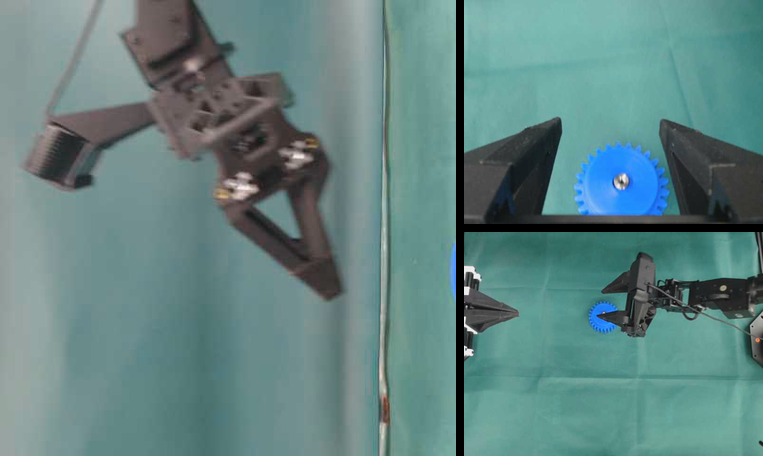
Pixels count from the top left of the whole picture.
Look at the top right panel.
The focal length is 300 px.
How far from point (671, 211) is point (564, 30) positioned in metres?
0.246

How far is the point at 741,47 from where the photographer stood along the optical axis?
1.159 ft

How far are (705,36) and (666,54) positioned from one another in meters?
0.056

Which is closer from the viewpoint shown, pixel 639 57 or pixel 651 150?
pixel 651 150

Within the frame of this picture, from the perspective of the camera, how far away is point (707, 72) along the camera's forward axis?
339mm

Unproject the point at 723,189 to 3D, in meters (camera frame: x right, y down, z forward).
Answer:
(0.032, 0.021, 0.087)

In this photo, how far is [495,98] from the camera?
33.4 cm

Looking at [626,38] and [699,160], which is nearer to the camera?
[699,160]

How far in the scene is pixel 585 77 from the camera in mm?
342

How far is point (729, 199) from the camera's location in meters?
0.083

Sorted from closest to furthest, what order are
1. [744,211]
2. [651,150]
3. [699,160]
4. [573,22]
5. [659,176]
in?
[744,211] → [699,160] → [659,176] → [651,150] → [573,22]

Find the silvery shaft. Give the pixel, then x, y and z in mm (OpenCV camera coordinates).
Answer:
(621, 181), at (8, 51, 239)

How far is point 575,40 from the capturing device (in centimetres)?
36.8

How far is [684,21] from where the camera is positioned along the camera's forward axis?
0.374 meters

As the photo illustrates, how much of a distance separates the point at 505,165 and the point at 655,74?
0.876 feet

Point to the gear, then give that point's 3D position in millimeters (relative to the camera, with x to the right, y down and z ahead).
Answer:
[604,187], at (-5, 56, 240)

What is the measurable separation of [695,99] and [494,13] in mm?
275

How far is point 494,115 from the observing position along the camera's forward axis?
0.324 meters

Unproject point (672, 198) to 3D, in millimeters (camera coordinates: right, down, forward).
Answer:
(56, 74, 277)
